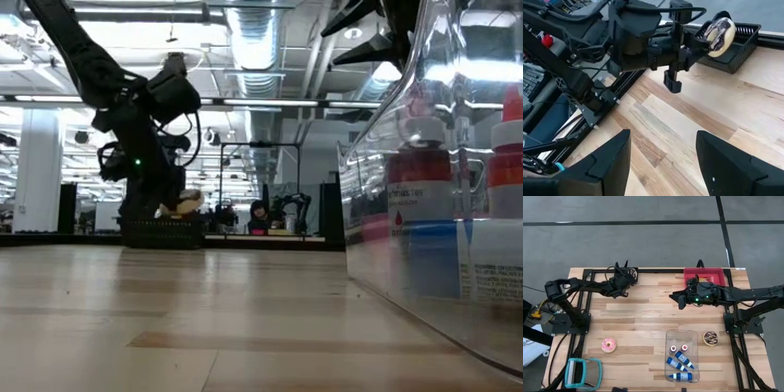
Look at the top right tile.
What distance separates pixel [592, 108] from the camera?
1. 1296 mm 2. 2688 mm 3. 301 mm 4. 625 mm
4
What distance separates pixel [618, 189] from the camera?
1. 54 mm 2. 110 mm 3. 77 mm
3
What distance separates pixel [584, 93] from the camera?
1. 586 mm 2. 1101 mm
1
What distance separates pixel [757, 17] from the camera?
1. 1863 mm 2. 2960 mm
1
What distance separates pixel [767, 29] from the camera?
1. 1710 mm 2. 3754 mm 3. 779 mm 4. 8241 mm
1
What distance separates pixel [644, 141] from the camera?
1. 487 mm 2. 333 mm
1
